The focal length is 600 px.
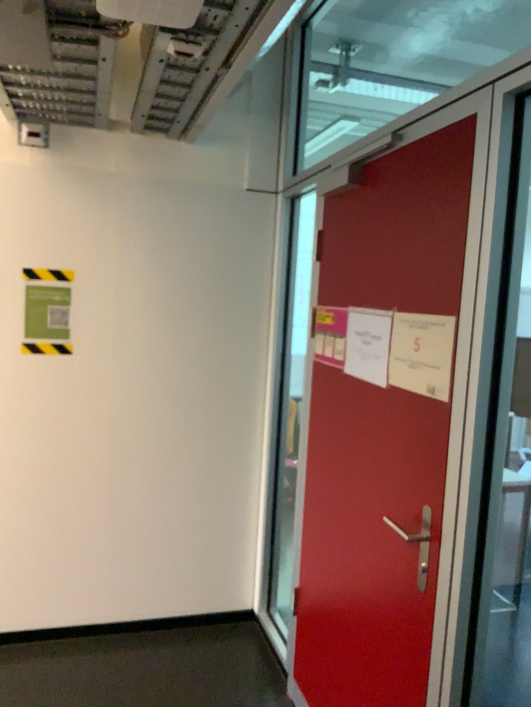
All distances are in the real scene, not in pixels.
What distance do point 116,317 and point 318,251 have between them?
100 centimetres

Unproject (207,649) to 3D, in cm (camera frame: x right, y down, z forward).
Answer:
(-26, 140, 276)

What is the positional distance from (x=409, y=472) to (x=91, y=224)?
1772 mm

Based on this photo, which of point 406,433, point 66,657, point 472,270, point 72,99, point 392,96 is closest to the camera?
point 472,270

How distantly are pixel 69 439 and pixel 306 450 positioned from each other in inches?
42.9

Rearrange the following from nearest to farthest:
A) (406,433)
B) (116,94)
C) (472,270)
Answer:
(472,270) → (406,433) → (116,94)

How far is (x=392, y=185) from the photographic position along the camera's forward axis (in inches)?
69.4

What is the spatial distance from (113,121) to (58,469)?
4.97 ft

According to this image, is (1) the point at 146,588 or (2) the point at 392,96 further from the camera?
(2) the point at 392,96

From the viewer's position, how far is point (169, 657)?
267cm

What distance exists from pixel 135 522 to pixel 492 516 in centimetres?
185

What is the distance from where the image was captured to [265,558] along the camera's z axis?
2.92 meters

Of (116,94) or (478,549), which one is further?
(116,94)

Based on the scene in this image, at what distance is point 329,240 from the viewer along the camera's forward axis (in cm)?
219

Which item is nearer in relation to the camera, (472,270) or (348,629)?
(472,270)

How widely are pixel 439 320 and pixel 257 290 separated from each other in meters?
1.47

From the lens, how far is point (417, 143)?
5.36 feet

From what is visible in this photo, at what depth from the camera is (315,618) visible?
2.23 m

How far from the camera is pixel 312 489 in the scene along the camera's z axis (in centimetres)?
230

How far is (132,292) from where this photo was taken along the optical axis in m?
2.71

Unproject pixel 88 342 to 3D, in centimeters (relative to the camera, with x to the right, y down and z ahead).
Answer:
(-79, -1, 267)

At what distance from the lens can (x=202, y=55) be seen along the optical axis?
1.73 metres

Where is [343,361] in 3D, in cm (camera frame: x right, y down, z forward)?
(27, 6, 207)
